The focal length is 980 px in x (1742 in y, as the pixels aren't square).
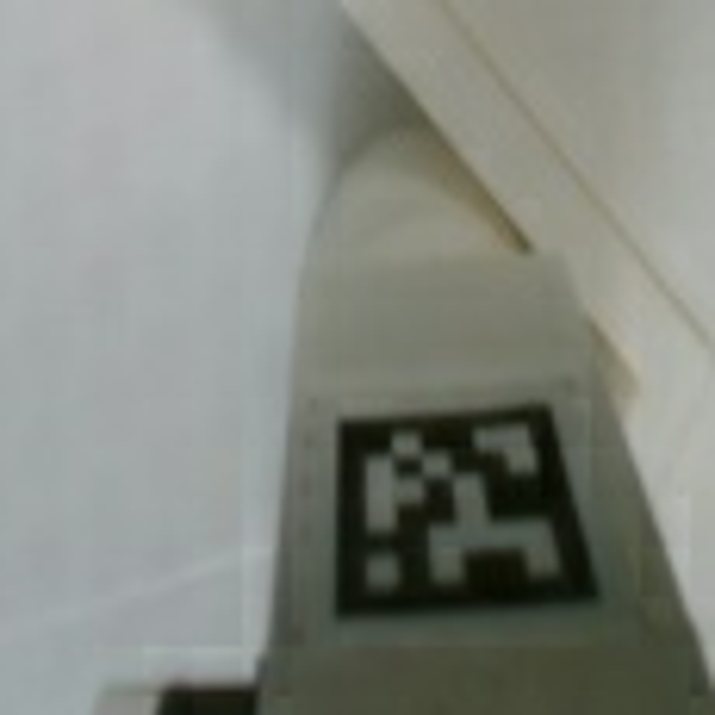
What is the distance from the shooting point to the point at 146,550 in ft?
0.508

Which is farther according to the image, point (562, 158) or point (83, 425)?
point (83, 425)

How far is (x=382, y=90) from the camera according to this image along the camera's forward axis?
0.464 ft

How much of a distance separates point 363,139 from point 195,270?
2.7cm

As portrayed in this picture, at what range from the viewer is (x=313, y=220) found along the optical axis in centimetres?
14.4

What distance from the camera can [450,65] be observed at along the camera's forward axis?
116 mm

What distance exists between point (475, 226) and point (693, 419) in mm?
31

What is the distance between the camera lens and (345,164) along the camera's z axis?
5.65 inches

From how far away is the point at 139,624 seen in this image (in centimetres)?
15.7

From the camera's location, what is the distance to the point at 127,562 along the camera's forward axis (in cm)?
15.5

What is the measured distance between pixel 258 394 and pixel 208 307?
0.011 meters

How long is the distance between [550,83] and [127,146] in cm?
6.2

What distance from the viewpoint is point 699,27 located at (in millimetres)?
116

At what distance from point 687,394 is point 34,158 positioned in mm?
92

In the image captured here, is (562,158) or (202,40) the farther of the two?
(202,40)

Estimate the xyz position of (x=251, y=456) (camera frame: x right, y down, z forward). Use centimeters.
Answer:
(-1.6, 0.8, 15.2)

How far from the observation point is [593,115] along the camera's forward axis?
0.386 ft

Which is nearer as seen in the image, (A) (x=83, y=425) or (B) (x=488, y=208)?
(B) (x=488, y=208)

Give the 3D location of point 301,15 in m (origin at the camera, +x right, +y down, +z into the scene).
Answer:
(-0.008, -0.028, 0.139)

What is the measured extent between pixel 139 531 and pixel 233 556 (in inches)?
0.56

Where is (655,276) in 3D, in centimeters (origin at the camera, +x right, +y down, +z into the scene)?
(3.8, -0.6, 12.2)
